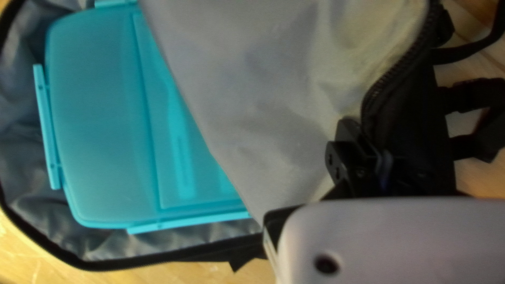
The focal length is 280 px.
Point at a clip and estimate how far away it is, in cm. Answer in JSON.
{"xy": [47, 126], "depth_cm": 24.3}
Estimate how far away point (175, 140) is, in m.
0.238
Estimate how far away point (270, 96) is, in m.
0.186
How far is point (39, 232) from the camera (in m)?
0.255
